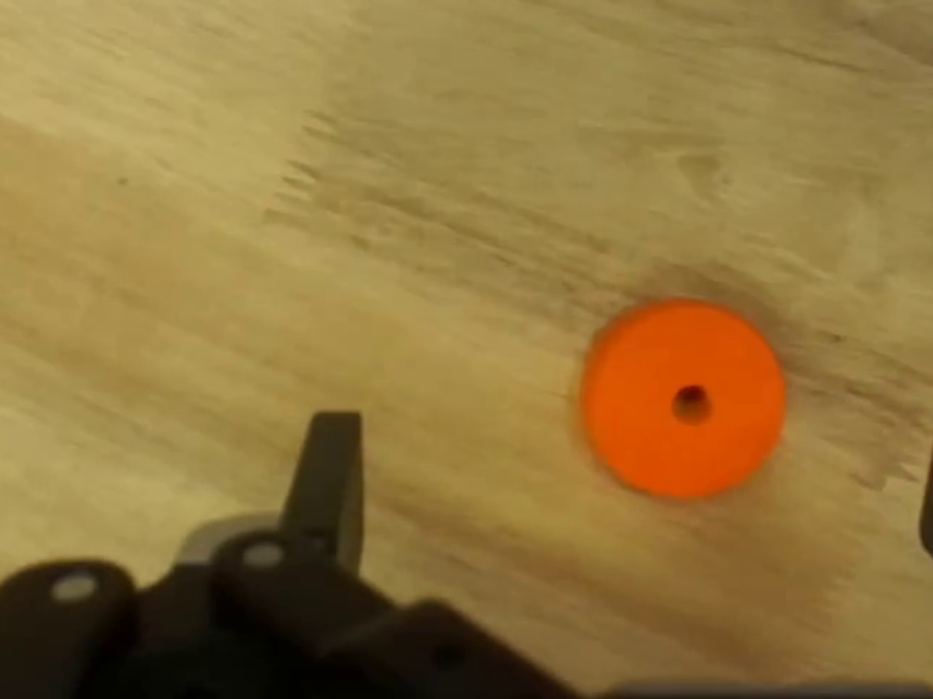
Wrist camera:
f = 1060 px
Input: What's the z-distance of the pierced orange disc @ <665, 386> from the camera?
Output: Roughly 19.2 centimeters.
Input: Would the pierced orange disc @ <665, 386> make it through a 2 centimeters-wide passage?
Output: no
